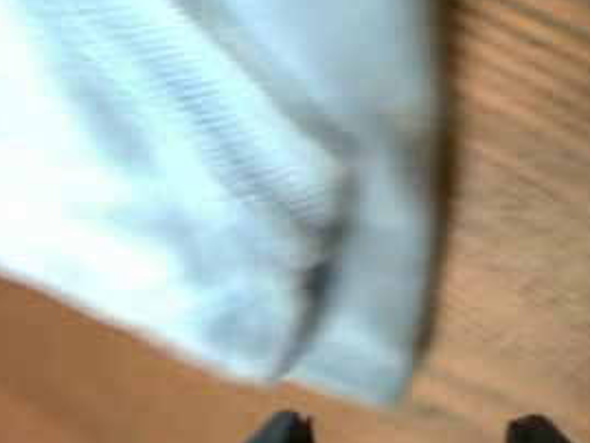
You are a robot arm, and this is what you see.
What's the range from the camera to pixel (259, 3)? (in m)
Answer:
0.138 metres
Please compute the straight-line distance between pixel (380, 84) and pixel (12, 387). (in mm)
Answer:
186 millimetres
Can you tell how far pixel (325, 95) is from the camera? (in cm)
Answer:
14.2 centimetres
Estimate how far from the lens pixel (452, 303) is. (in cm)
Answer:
15.5 centimetres
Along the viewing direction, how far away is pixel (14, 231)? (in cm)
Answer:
20.3 centimetres
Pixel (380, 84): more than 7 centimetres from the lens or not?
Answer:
yes
